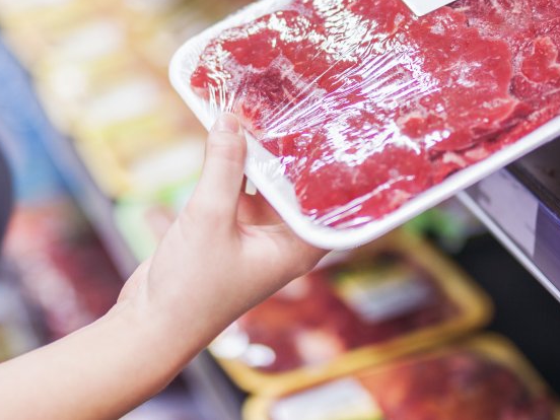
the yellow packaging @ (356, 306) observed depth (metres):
1.005
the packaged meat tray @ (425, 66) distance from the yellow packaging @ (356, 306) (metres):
0.413
